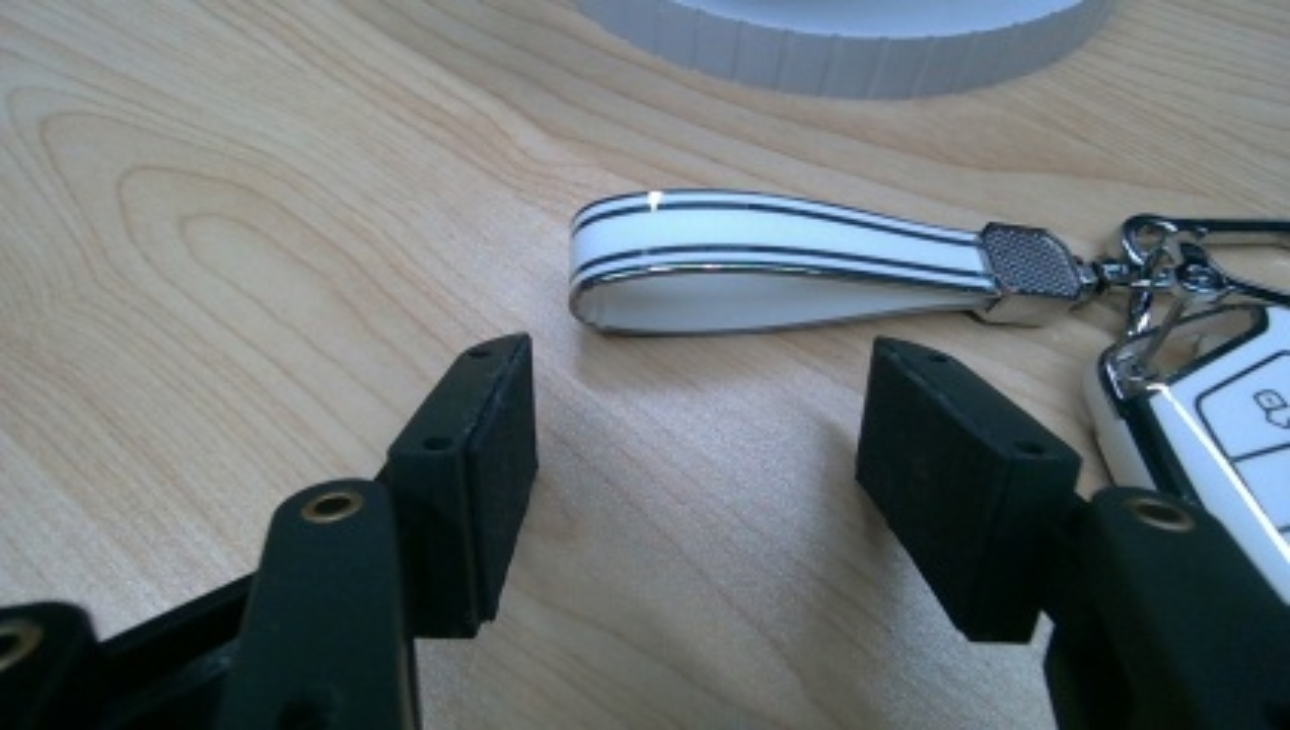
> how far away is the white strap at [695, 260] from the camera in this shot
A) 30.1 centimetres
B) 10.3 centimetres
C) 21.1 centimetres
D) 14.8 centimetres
B) 10.3 centimetres
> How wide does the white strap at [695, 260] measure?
2.2 centimetres
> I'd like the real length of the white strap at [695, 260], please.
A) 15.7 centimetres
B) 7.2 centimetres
B) 7.2 centimetres
